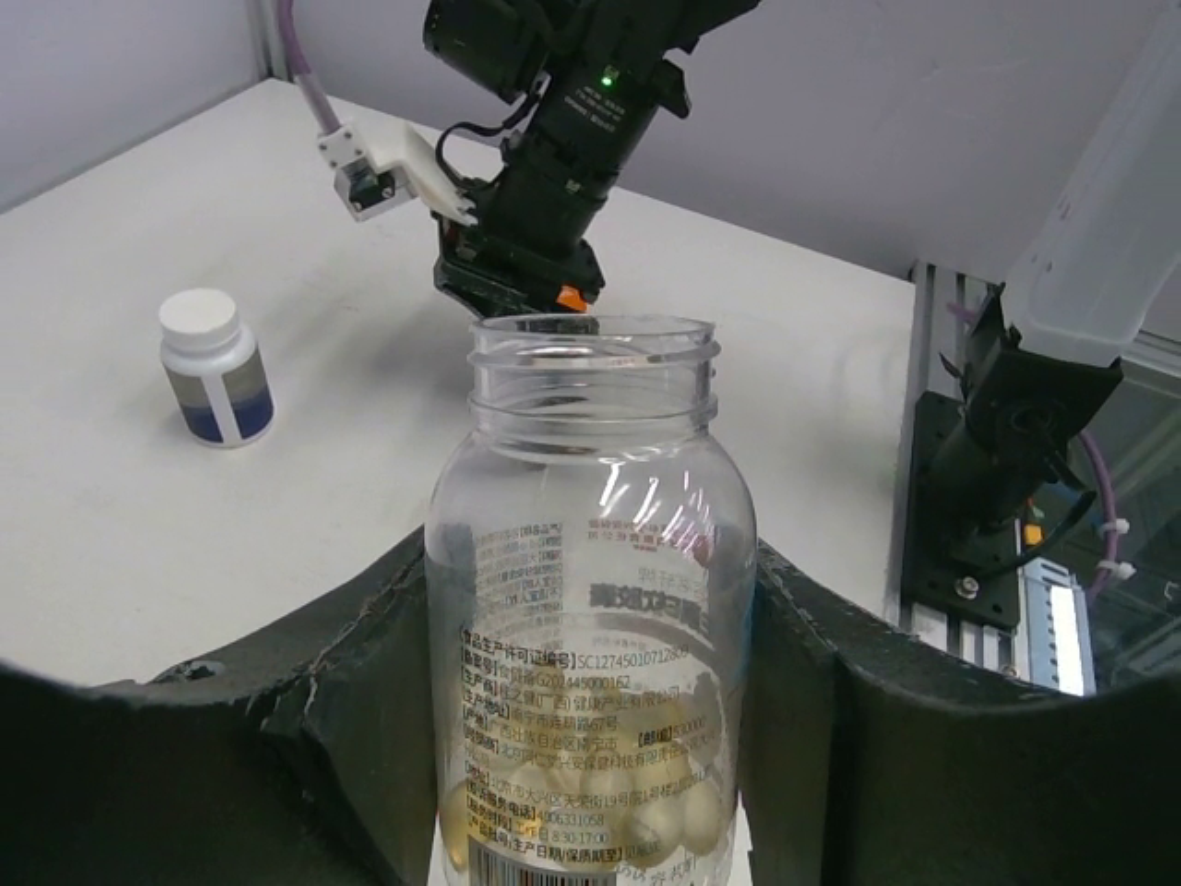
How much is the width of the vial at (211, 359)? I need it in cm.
4.8 cm

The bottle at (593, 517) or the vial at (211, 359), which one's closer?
The bottle

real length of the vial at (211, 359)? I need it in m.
0.093 m

